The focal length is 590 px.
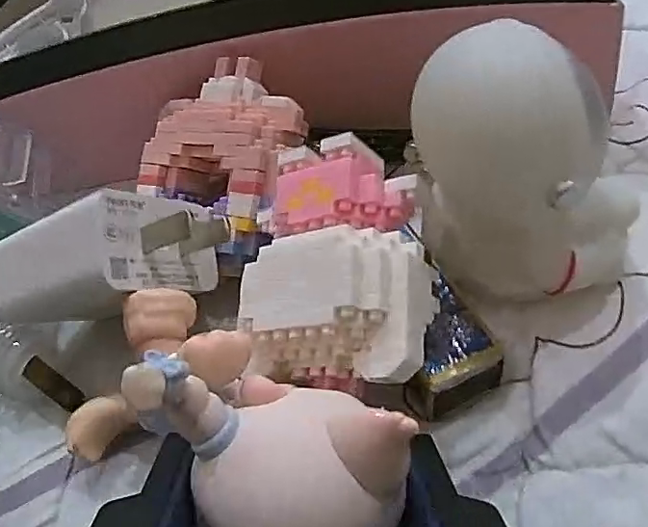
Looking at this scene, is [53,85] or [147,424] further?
[53,85]

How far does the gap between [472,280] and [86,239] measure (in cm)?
9.0

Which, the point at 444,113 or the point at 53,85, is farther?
the point at 53,85

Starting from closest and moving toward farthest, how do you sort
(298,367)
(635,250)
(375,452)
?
(375,452)
(298,367)
(635,250)

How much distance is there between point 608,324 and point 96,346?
0.133 metres

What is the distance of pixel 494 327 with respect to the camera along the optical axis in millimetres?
142

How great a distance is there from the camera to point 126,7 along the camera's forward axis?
1.033ft

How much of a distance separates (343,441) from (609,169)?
12.8cm

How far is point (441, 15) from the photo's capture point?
0.525 ft

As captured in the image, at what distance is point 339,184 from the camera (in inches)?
5.05

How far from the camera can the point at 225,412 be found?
9.9 cm

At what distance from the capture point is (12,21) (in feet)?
0.951

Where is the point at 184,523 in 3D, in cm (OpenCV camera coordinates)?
(-2.4, 4.5, 9.4)

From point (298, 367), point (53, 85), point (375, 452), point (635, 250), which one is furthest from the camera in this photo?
point (53, 85)

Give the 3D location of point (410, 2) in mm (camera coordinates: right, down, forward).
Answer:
(25, -75, 158)

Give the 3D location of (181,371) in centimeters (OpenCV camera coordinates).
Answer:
(-2.3, 1.7, 9.2)

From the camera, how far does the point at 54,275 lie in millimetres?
128

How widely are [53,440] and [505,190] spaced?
0.126 meters

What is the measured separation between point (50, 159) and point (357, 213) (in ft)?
0.433

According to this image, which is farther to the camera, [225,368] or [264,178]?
[264,178]

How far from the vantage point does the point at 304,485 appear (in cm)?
9.3

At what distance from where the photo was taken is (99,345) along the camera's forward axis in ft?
0.495
